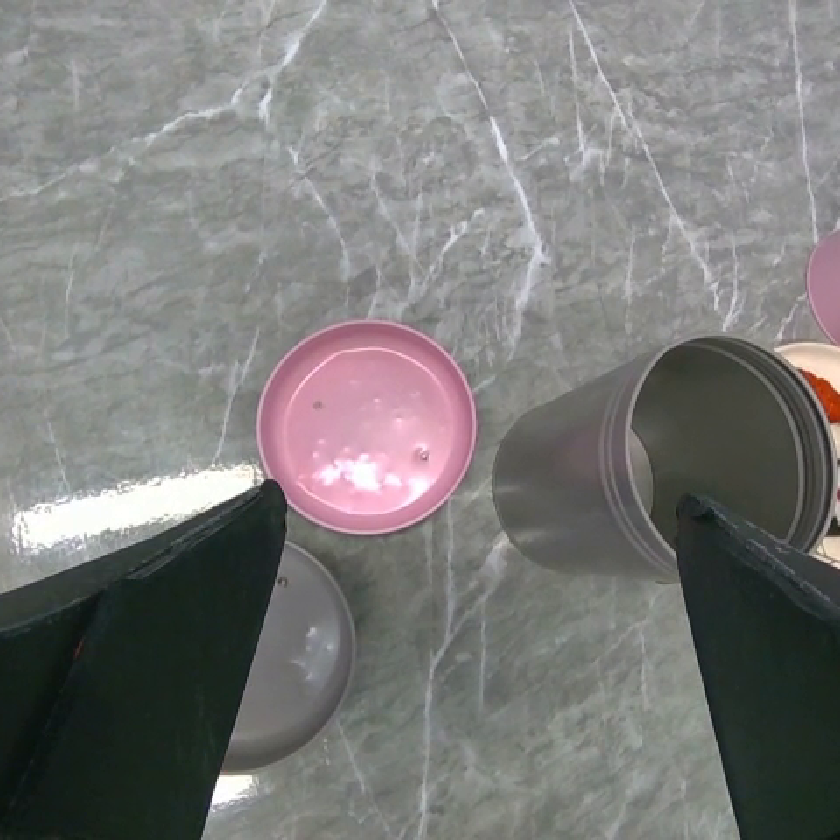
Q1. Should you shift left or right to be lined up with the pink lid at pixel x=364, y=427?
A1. left

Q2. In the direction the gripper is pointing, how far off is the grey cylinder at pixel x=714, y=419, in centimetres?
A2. 14.3 cm

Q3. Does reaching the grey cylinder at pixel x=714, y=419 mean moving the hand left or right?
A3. right

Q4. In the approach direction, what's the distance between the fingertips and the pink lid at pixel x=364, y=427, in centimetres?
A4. 15.5 cm

